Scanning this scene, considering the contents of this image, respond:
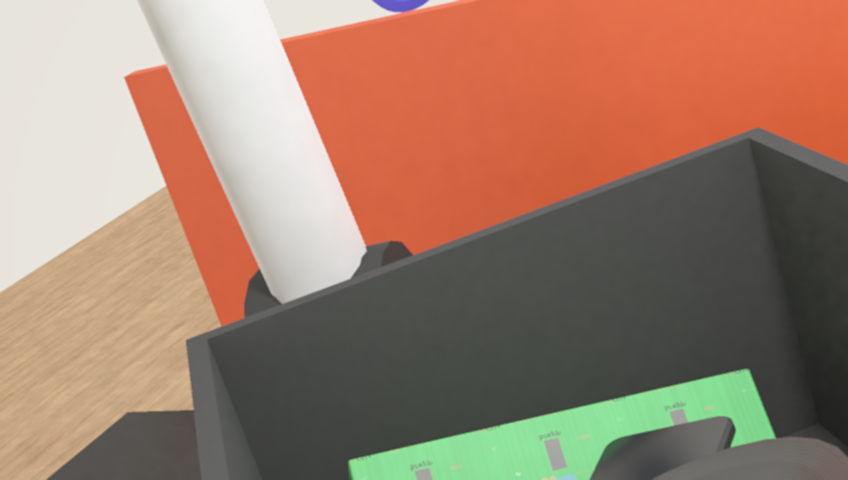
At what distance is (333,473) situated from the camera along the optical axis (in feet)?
2.97

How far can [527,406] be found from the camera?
36.25 inches

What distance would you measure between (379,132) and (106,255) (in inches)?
179.81

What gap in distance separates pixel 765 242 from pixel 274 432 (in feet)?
1.15

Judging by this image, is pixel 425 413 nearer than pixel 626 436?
No

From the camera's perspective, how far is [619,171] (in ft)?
4.03

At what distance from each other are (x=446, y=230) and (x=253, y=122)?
0.40 meters

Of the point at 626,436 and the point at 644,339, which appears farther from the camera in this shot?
the point at 644,339

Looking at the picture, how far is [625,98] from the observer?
1.20 metres

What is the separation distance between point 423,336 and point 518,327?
2.50 inches

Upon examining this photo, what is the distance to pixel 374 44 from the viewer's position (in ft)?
4.24

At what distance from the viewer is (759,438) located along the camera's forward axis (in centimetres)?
75.3

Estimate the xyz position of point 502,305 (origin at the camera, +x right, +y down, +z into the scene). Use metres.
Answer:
(0.051, 0.043, 0.898)

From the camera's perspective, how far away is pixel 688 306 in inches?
36.44

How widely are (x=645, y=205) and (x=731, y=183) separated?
0.06m

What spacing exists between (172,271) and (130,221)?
1013 mm

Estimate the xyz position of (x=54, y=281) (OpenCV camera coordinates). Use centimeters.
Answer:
(-149.6, 16.8, 559.1)

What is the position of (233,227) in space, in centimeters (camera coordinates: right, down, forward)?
(-20.4, -1.3, 147.9)

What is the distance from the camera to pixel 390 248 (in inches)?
42.04

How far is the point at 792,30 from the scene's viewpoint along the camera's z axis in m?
1.10
